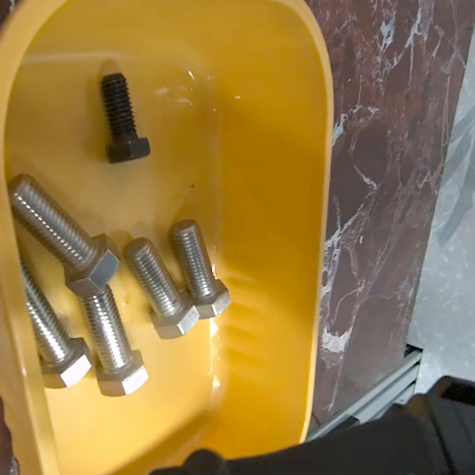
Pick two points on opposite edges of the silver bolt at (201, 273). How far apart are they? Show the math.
Real size ≈ 5.2 cm
Endpoints: (180, 221), (218, 314)
Apparent size = √((218 - 180)² + (314 - 221)²) = 100 px
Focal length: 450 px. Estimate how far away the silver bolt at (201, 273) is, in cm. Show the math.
Distance from the camera = focal length · real size / apparent size = 450 · 5.2 / 100 = 23.4 cm
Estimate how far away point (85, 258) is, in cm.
18.4
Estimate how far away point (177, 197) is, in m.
0.235
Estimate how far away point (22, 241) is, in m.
0.180
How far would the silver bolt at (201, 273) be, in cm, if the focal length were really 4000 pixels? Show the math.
Distance from the camera = focal length · real size / apparent size = 4000 · 5.2 / 100 = 208.0 cm
